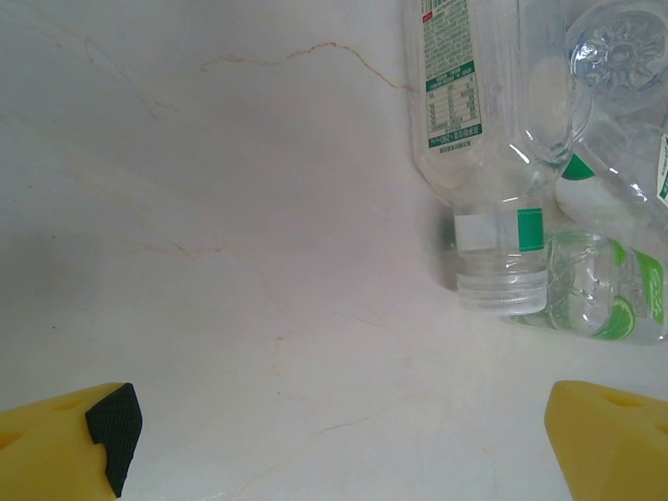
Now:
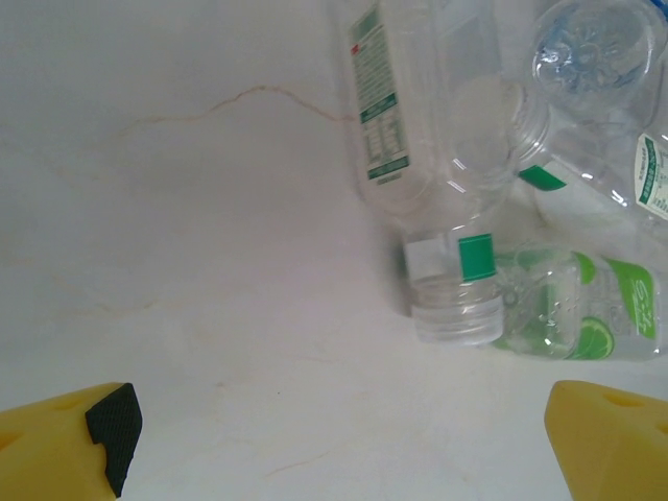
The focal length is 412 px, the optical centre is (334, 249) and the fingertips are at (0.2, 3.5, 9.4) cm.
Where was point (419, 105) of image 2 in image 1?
[498, 75]
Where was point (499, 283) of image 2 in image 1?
[543, 258]
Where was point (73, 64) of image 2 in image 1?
out of view
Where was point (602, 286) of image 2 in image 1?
[629, 269]
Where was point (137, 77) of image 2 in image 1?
[221, 14]
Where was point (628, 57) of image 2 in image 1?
[662, 59]
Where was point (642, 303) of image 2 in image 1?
[656, 289]
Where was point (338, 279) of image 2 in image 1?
[390, 245]
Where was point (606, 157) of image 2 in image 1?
[634, 151]
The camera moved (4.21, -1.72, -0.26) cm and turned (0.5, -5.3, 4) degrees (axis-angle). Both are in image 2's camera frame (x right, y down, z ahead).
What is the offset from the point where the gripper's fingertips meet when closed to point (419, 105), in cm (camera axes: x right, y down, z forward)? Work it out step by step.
Same point in image 1: (498, 75)
Lens distortion: small
Without the rotation = (498, 75) rotated by (-0.5, 5.3, -4) degrees = (530, 59)
Parallax in x = 530 - 419 = 111 px
Pixels from centre = 530 - 334 = 196 px
Depth = (focal length × move right - pixels from centre × move ahead) / parallax = (412 × 4.21 - 196 × (-0.26)) / 111 = (1734.52 - (-50.96)) / 111 = 1785.48 / 111 = 16.1 cm
Right of the camera = (x - centre x) × depth / focal length = (419 - 334) × 16.1 / 412 = 3.3 cm
Down from the camera = (y - centre y) × depth / focal length = (105 - 249) × 16.1 / 412 = -5.6 cm
From the fingertips = (right, down, depth) - fingertips = (3.3, -5.6, 16.1) - (0.2, 3.5, 9.4) = (3.1, -9.1, 6.7) cm
Would closing now pinch that exact spot? no
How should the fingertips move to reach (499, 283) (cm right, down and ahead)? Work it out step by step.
Same point in image 1: (543, 258)
Lens distortion: small
Without the rotation = (543, 258) rotated by (-0.5, 5.3, -4) degrees = (594, 245)
Parallax in x = 594 - 499 = 95 px
Pixels from centre = 594 - 334 = 260 px
Depth = (focal length × move right - pixels from centre × move ahead) / parallax = (412 × 4.21 - 260 × (-0.26)) / 95 = (1734.52 - (-67.6)) / 95 = 1802.12 / 95 = 19.0 cm
Right of the camera = (x - centre x) × depth / focal length = (499 - 334) × 19.0 / 412 = 7.6 cm
Down from the camera = (y - centre y) × depth / focal length = (283 - 249) × 19.0 / 412 = 1.6 cm
From the fingertips = (right, down, depth) - fingertips = (7.6, 1.6, 19.0) - (0.2, 3.5, 9.4) = (7.4, -1.9, 9.6) cm
Would closing now pinch that exact spot? no
